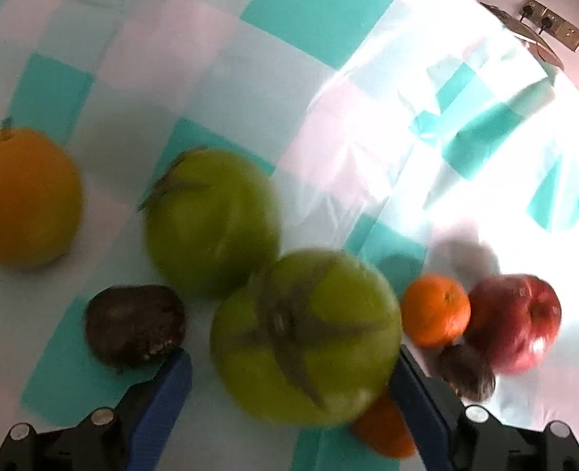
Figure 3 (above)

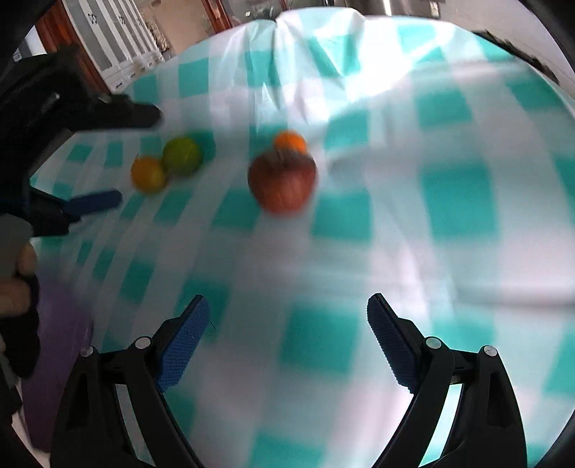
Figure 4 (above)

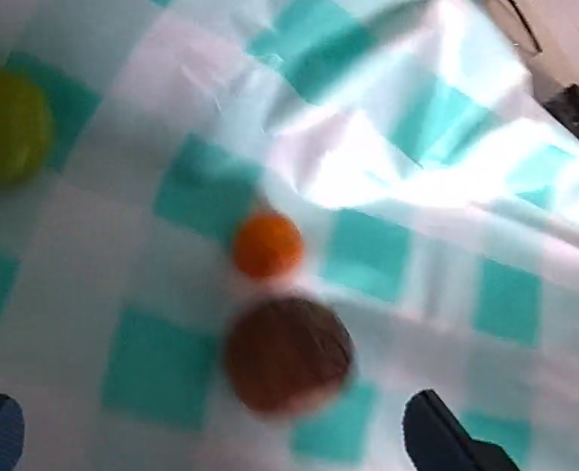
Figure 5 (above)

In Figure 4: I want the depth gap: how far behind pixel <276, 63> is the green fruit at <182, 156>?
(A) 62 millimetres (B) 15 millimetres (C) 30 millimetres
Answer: A
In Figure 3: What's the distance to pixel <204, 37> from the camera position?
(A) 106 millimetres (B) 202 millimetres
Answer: A
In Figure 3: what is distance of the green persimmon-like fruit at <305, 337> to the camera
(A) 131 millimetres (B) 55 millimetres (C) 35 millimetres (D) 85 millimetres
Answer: D
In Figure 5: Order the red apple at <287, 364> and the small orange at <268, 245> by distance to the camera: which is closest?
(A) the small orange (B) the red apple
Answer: B
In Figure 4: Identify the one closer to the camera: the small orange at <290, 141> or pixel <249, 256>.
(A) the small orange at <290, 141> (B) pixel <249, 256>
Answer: B
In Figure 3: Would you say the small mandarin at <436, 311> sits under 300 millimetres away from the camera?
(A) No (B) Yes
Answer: B
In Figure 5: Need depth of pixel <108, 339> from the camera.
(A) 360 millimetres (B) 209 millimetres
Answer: B
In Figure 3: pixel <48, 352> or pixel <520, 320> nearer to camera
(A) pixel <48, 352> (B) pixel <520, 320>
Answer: A
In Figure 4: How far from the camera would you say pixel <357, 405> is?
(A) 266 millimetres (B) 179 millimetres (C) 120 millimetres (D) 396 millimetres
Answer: C
